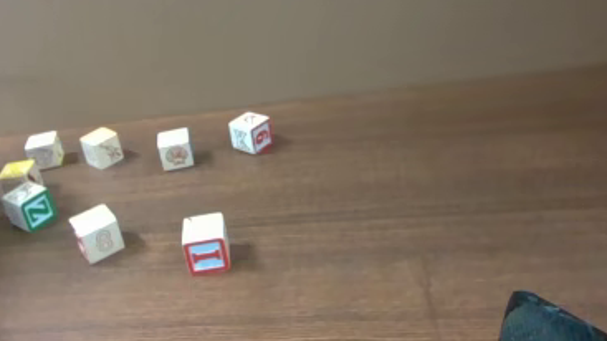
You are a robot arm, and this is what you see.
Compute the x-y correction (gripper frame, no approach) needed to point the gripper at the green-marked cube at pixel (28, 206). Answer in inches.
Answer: left 7 in, down 8 in
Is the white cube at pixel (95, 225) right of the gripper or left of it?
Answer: left
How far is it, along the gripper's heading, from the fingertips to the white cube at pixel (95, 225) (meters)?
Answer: about 0.27 m
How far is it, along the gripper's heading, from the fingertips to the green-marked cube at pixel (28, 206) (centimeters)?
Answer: about 32 cm
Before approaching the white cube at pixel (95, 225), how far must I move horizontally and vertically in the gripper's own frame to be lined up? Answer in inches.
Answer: left 5 in, down 7 in
